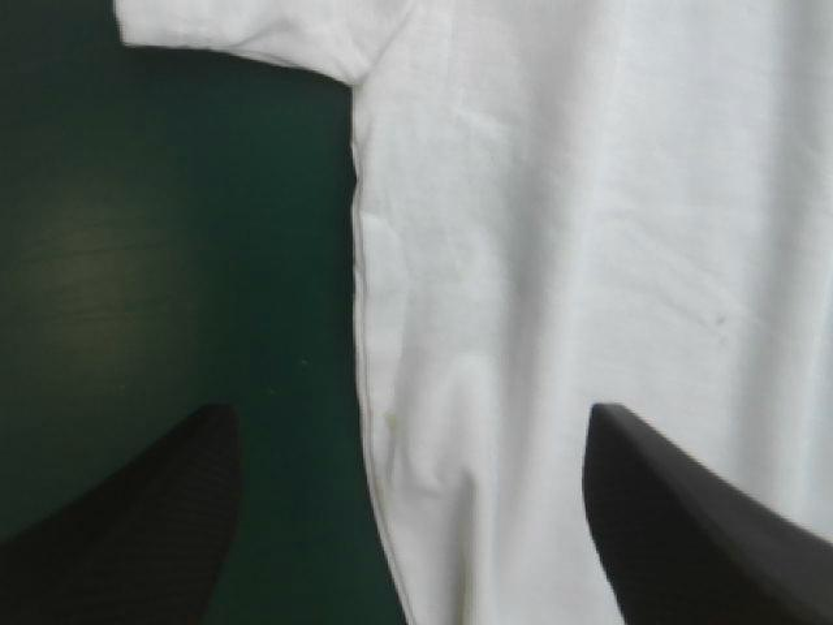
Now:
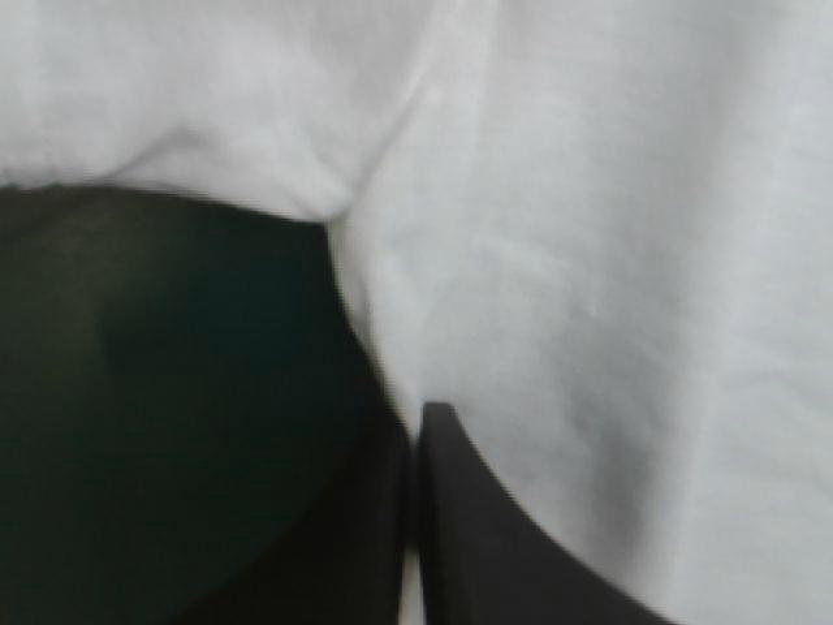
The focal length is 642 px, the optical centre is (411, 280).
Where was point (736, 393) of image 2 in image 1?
[602, 223]
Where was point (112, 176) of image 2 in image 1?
[237, 45]
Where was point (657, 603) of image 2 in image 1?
[556, 376]
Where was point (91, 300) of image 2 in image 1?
[210, 129]
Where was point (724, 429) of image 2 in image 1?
[595, 248]
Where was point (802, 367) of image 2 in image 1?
[644, 209]
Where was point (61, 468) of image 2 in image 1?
[177, 241]
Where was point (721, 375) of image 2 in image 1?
[592, 210]
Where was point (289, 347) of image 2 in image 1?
[324, 170]
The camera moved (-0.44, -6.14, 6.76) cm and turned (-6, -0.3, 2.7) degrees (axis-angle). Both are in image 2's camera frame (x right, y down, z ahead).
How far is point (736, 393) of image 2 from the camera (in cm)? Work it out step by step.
Match in image 1: (602, 223)
Lens distortion: small
With the camera's turn undone = (602, 223) rotated by (6, 0.3, -2.7) degrees = (604, 145)
Disparity in y = 145 - 393 = -248 px
Pixels from centre = 145 - 280 = -135 px
Depth = (focal length * move down - pixels from centre * move ahead) / disparity = (642 * (-6.14) - (-135) * 6.76) / (-248) = (-3941.88 - (-912.6)) / (-248) = -3029.28 / (-248) = 12.2 cm
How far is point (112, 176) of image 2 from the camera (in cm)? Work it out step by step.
Match in image 1: (237, 45)
Lens distortion: small
With the camera's turn undone = (237, 45) rotated by (6, 0.3, -2.7) degrees = (220, -25)
Disparity in y = -25 - 176 = -201 px
Pixels from centre = -25 - 280 = -305 px
Depth = (focal length * move down - pixels from centre * move ahead) / disparity = (642 * (-6.14) - (-305) * 6.76) / (-201) = (-3941.88 - (-2061.8)) / (-201) = -1880.08 / (-201) = 9.4 cm
